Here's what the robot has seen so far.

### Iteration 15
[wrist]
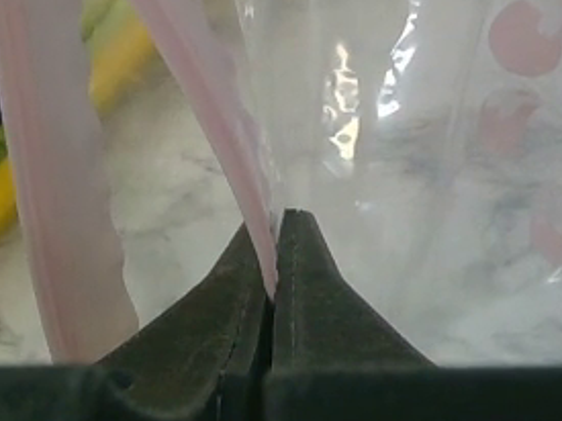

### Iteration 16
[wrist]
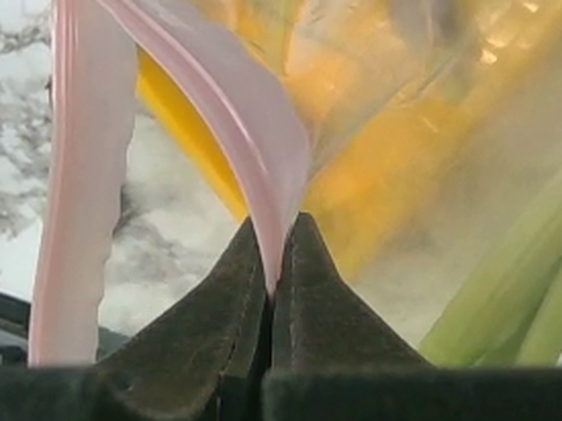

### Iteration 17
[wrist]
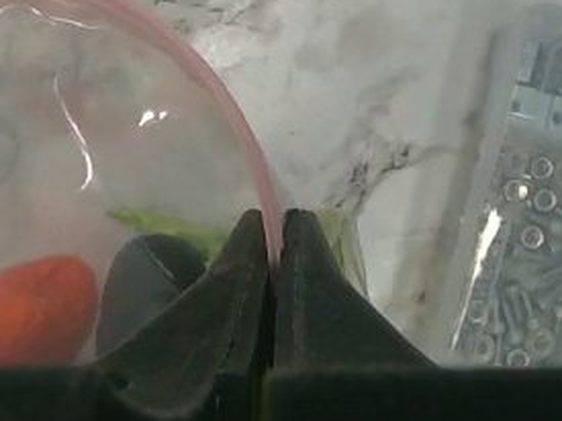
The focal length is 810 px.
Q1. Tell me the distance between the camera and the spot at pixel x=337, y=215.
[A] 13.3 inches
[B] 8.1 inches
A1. A

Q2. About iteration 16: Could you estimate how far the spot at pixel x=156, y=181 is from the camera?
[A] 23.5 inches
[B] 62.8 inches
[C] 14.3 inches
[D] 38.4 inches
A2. A

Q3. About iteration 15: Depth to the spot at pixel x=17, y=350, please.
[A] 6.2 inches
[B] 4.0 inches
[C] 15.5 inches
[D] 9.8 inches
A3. C

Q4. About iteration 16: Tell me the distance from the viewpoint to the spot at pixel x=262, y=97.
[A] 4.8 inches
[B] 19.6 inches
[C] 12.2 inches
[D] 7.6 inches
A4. A

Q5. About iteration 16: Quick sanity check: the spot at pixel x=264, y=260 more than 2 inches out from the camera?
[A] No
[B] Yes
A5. B

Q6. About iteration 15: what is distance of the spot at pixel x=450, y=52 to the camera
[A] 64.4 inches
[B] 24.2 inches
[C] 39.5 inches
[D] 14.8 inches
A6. D

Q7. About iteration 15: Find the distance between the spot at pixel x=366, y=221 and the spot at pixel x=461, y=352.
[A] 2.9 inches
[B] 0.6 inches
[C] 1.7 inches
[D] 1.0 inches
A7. A

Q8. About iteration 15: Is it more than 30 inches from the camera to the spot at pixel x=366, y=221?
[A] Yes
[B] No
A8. B

